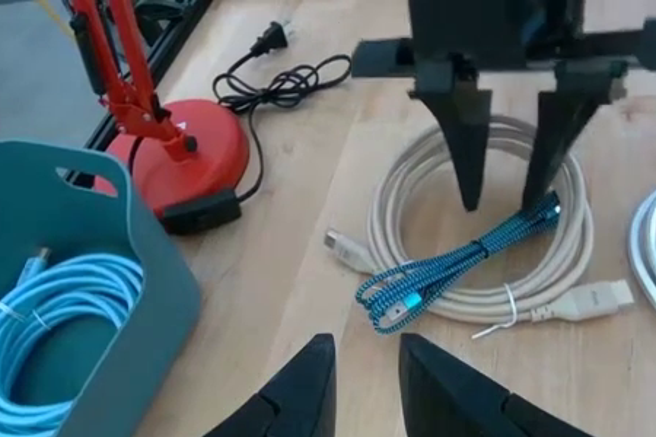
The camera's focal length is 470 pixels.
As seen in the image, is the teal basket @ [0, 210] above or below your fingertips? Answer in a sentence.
In the image, the teal basket @ [0, 210] is above the fingertips.
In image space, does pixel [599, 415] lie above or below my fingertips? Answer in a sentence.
In the image, pixel [599, 415] is below the fingertips.
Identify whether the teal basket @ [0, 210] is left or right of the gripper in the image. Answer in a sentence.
For the teal basket @ [0, 210], it's left.
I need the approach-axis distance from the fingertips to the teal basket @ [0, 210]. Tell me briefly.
Around 26.2 cm forward.
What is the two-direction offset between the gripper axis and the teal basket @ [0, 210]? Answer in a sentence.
Go 26.1 cm left and 2.7 cm down.
